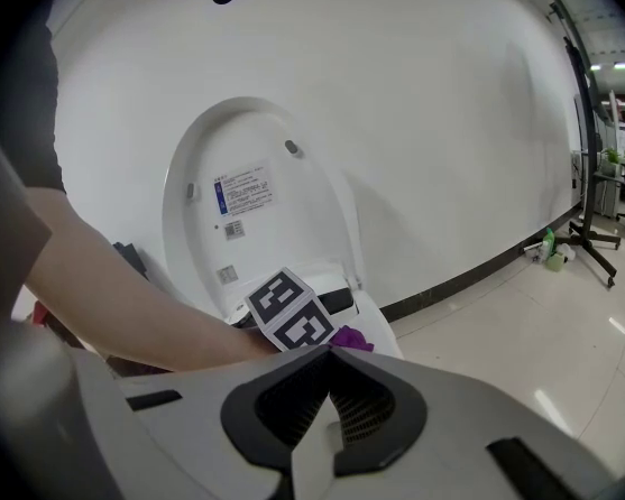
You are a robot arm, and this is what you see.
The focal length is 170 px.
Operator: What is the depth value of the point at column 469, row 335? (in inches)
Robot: 21 inches
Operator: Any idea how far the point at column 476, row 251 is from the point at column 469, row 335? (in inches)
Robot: 17 inches
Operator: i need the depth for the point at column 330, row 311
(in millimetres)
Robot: 321 millimetres
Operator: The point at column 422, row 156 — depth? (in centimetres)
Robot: 52 centimetres
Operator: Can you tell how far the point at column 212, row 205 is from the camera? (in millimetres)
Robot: 372 millimetres
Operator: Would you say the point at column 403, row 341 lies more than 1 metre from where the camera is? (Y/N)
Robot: N
